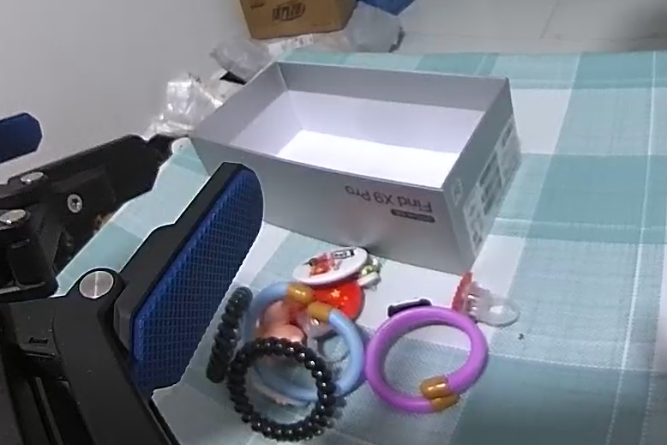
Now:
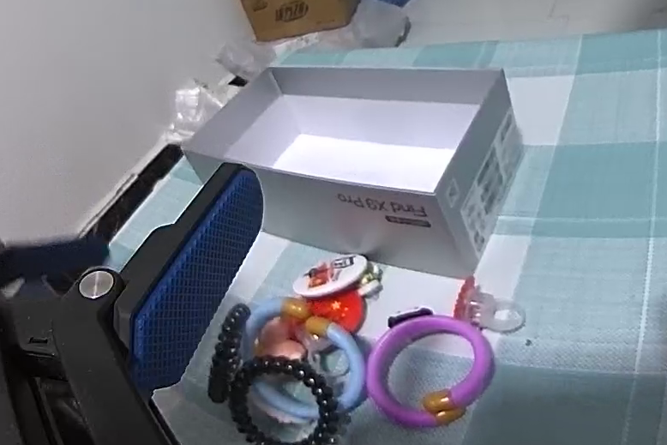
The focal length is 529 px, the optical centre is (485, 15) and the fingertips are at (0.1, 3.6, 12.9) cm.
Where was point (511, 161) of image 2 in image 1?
[510, 166]
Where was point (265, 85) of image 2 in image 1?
[271, 79]
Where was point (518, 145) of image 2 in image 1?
[516, 152]
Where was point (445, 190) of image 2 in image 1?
[451, 188]
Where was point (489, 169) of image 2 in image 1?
[490, 172]
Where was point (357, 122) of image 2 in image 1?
[360, 121]
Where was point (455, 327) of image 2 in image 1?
[452, 319]
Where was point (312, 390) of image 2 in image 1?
[312, 372]
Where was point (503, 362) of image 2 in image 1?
[497, 354]
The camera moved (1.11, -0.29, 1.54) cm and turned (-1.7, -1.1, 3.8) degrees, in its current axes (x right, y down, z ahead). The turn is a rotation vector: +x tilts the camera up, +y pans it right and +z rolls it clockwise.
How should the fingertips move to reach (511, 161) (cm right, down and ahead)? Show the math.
Match in image 1: (510, 166)
Lens distortion: small
Corrected for the turn = (510, 166) rotated by (1.7, 1.1, -3.8) degrees = (529, 147)
Shift in x = 529 - 511 = 18 px
Pixels from centre = 529 - 485 = 44 px
Depth = (focal length * move right - pixels from centre * move ahead) / shift = (529 * 1.11 - 44 * 1.54) / 18 = (587.19 - 67.76) / 18 = 519.43 / 18 = 28.9 cm
Right of the camera: about 1.4 cm
Down from the camera: about 8.2 cm
Offset = (right, down, depth) - fingertips = (1.4, 8.2, 28.9) - (0.1, 3.6, 12.9) = (1.3, 4.6, 16.0) cm
Is that point where the fingertips would close? no
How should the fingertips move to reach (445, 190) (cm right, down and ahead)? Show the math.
Match in image 1: (451, 188)
Lens distortion: small
Corrected for the turn = (451, 188) rotated by (1.7, 1.1, -3.8) degrees = (472, 172)
Shift in x = 472 - 445 = 27 px
Pixels from centre = 472 - 485 = -13 px
Depth = (focal length * move right - pixels from centre * move ahead) / shift = (529 * 1.11 - (-13) * 1.54) / 27 = (587.19 - (-20.02)) / 27 = 607.21 / 27 = 22.5 cm
Right of the camera: about -1.8 cm
Down from the camera: about 7.8 cm
Offset = (right, down, depth) - fingertips = (-1.8, 7.8, 22.5) - (0.1, 3.6, 12.9) = (-1.9, 4.2, 9.6) cm
Is that point where the fingertips would close? no
